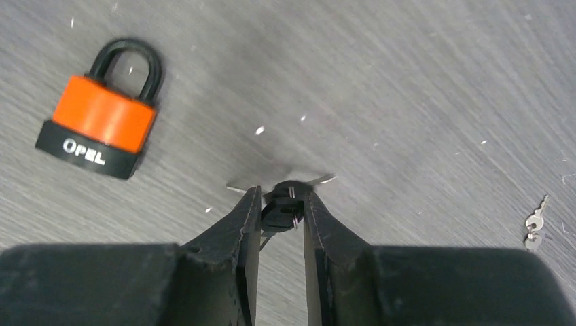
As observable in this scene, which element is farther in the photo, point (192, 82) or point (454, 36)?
point (454, 36)

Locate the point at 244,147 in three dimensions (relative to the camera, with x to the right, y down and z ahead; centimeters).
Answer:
(-2.9, -1.0, 18.8)

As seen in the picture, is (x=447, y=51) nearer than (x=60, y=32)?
No

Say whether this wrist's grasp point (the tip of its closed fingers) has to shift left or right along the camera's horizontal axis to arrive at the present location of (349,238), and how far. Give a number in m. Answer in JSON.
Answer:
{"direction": "right", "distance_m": 0.020}

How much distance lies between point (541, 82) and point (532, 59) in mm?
20

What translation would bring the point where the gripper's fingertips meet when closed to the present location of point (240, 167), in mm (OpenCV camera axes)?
(-29, -15, 41)

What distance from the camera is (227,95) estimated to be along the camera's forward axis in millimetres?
178

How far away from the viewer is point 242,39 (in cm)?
17.2

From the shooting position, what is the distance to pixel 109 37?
0.16 meters

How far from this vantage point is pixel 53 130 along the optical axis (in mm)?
144

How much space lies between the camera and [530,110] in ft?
0.75

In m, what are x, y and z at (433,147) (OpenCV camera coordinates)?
(0.107, -0.013, 0.217)

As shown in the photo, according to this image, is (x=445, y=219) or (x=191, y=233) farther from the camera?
(x=445, y=219)

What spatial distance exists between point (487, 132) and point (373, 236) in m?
0.12

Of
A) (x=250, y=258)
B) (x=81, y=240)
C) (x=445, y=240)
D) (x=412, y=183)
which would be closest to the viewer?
(x=250, y=258)

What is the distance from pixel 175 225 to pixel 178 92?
0.281 feet

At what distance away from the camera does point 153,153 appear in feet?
0.58

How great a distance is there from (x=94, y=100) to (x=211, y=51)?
6.7 centimetres

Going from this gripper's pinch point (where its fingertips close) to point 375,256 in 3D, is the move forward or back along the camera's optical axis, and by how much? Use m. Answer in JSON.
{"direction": "back", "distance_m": 0.114}

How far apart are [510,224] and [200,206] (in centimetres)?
25.8

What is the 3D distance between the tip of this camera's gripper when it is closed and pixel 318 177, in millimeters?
60

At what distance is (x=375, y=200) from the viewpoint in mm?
218

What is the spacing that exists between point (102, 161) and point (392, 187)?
7.38 inches

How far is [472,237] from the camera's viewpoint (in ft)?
0.81

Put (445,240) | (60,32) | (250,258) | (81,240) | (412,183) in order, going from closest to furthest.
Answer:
(250,258) < (60,32) < (81,240) < (412,183) < (445,240)

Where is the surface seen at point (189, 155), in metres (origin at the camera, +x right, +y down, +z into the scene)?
(-0.062, -0.005, 0.182)

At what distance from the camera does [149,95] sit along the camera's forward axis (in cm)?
15.9
